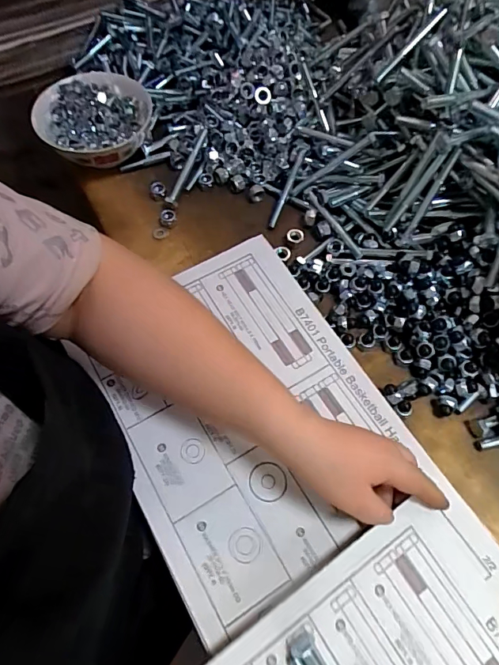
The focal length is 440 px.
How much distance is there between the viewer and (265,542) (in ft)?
1.131

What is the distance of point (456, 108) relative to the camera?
407 mm

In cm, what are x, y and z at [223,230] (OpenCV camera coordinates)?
(-2.9, -11.5, 50.0)

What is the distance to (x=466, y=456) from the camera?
0.393 meters

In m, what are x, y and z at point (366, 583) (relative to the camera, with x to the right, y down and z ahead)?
(0.084, 0.181, 0.320)

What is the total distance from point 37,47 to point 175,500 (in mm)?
587

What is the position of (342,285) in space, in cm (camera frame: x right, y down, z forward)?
(9.5, -4.8, 45.4)

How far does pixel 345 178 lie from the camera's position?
1.631 ft

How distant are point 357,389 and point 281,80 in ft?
1.260

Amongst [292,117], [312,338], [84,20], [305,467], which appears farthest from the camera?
[84,20]

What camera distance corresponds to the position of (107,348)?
31.7cm

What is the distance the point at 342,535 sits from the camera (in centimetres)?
34.6

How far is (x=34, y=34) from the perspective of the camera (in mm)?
568

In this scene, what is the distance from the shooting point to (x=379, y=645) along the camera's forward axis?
0.308 meters

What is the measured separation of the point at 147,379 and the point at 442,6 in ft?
1.460

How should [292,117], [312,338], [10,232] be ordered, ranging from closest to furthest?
[10,232]
[312,338]
[292,117]

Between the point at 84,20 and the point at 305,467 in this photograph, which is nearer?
the point at 305,467

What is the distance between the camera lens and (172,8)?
58.8 cm

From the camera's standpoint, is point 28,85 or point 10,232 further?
point 28,85

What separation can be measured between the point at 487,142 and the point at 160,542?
47.0 centimetres

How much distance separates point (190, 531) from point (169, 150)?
0.421 metres

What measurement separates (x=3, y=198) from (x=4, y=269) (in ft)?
0.143

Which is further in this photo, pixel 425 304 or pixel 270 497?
pixel 425 304
